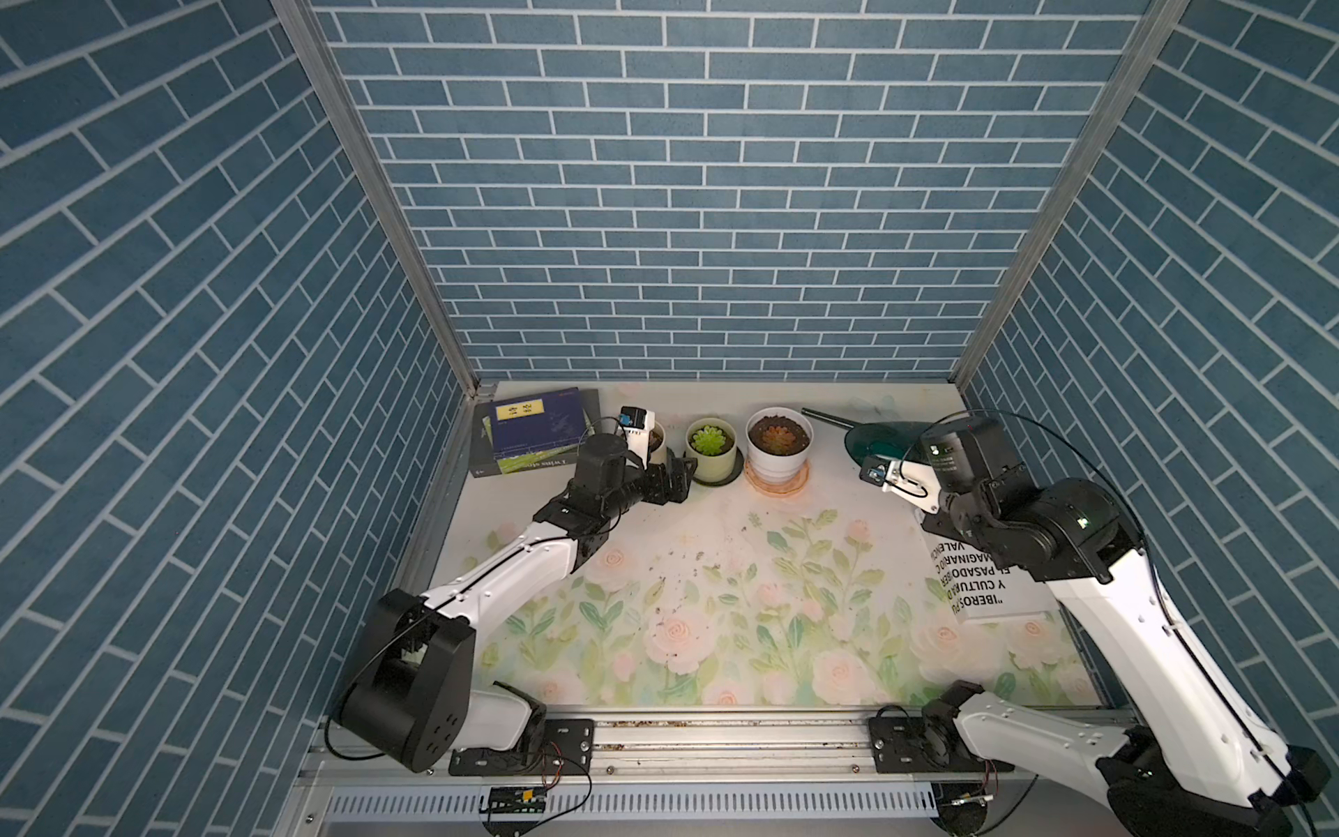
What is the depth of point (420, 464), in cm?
105.8
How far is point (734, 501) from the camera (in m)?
1.03
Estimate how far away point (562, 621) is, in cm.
87.3
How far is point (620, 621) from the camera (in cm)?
87.4
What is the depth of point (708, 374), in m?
1.26
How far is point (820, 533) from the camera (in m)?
0.98
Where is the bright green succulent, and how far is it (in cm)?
(709, 439), 100.7 cm
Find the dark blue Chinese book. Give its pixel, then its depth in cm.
(524, 425), 105.0 cm
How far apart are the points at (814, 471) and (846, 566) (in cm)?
21.1
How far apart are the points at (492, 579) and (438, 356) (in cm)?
78.8
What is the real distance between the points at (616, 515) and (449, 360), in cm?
70.8
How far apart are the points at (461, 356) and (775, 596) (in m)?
0.87
